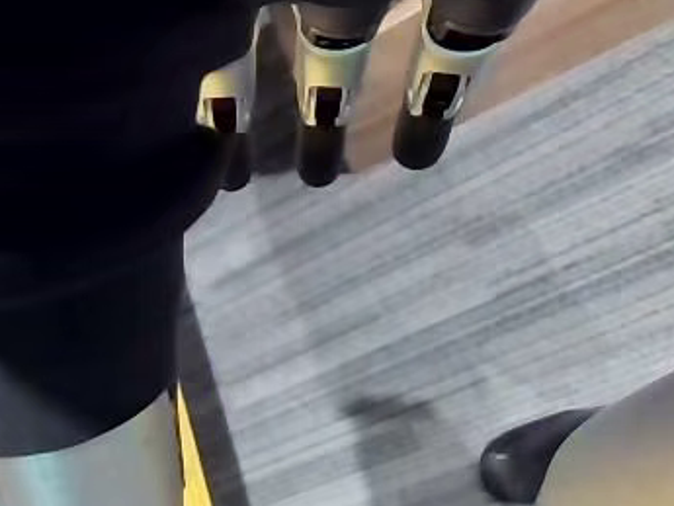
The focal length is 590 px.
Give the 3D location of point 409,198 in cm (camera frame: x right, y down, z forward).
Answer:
(7.5, -5.9, 68.2)

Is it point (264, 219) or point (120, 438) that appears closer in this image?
point (120, 438)

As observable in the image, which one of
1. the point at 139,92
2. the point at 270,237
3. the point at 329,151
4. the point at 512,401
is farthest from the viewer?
the point at 270,237

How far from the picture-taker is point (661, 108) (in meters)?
0.637

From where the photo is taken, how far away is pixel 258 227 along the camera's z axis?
73.1 cm

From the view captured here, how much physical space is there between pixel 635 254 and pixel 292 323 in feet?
1.091

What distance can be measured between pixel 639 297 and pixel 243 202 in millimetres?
426

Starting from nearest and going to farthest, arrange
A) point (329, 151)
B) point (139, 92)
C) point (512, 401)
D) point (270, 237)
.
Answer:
point (139, 92) < point (329, 151) < point (512, 401) < point (270, 237)

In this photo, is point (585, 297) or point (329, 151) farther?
point (585, 297)

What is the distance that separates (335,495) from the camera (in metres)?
0.608

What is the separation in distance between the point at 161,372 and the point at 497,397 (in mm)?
567

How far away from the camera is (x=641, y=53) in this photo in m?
0.661

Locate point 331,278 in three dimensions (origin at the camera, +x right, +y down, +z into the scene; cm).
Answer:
(-0.7, 2.8, 68.0)

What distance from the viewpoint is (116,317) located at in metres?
0.057

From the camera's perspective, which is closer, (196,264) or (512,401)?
(512,401)

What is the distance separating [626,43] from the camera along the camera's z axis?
66.9cm

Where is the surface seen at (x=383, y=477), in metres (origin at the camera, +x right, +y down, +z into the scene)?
(0.047, 0.225, 0.600)

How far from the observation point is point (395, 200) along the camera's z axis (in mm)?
685

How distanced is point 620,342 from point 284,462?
1.110 feet

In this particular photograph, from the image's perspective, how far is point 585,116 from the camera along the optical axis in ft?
2.151

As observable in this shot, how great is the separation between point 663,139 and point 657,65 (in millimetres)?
77

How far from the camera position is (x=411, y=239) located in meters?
0.667

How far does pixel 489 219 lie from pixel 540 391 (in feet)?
0.579
